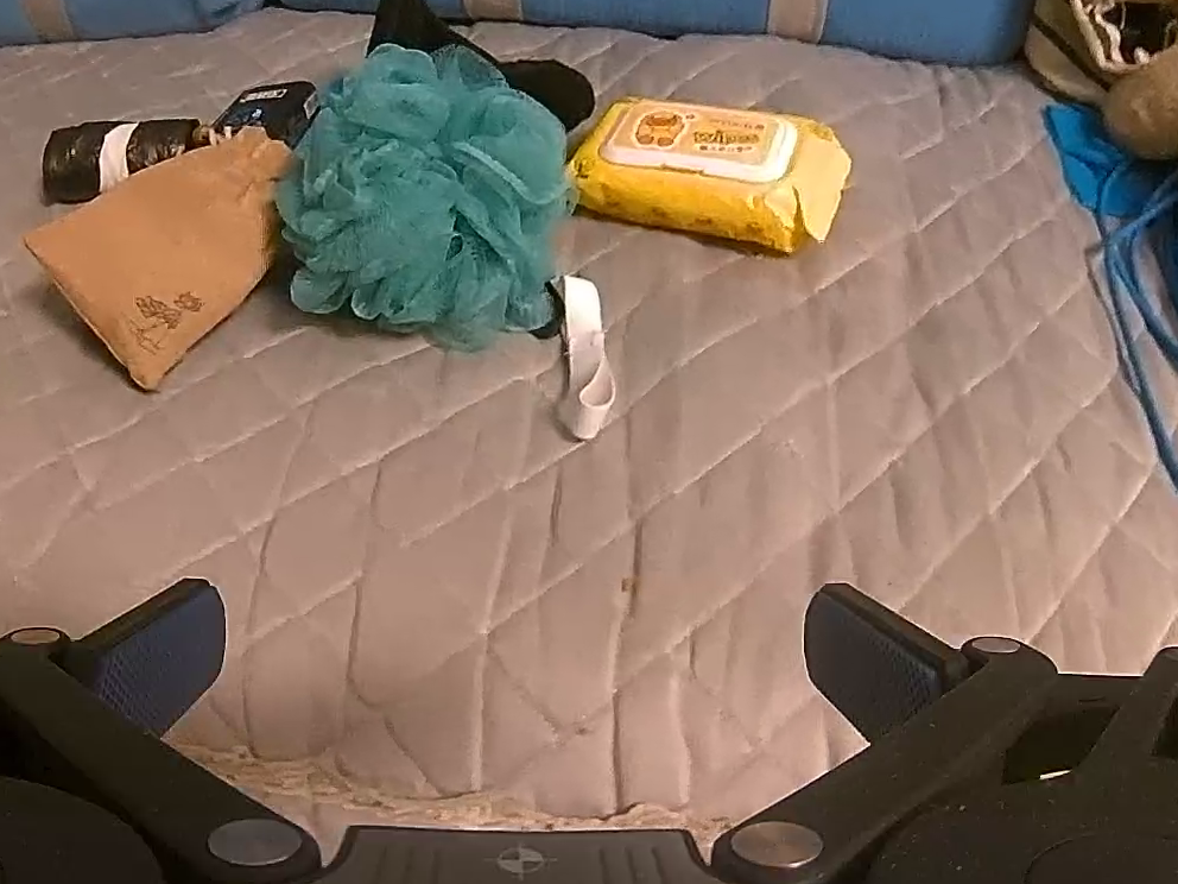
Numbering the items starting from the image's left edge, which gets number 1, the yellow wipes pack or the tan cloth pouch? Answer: The tan cloth pouch.
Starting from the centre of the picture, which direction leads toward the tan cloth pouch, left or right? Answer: Left.
